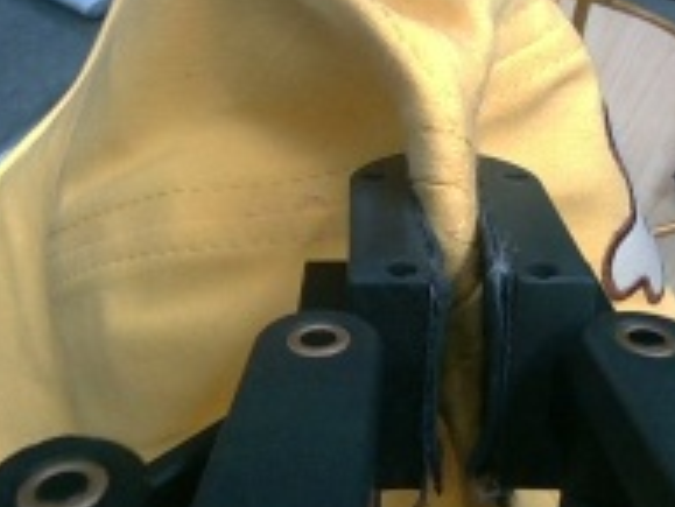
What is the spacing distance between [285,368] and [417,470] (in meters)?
0.025

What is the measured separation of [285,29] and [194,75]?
0.84 inches

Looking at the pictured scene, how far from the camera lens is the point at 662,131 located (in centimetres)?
54.9

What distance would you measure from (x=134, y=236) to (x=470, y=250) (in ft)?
0.216

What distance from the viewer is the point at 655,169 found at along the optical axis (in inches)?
20.70

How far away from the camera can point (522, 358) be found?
0.081m

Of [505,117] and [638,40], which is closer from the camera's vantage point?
[505,117]

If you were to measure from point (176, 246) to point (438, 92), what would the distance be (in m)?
0.056

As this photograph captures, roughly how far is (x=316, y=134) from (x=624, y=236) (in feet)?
0.195

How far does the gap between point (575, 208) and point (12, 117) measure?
58.39 inches

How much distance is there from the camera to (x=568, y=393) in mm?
79

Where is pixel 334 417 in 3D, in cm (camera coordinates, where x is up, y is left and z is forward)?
(-1.3, 0.0, 6.4)

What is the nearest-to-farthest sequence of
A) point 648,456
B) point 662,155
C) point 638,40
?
point 648,456, point 662,155, point 638,40

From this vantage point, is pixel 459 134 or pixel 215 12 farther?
pixel 215 12

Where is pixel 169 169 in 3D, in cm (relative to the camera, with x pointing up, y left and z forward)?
(1.5, 3.0, 13.4)

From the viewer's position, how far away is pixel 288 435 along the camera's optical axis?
0.062 m

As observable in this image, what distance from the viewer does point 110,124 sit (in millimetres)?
141

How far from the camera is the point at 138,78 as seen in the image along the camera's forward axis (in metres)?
0.136

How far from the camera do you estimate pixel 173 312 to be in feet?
0.428

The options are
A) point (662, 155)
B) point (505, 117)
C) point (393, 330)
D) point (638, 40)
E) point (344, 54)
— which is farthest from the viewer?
point (638, 40)

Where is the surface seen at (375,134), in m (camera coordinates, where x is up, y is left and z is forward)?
(0.019, -0.006, 0.122)

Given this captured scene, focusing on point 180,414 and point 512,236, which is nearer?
point 512,236

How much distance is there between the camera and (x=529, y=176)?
0.106 metres
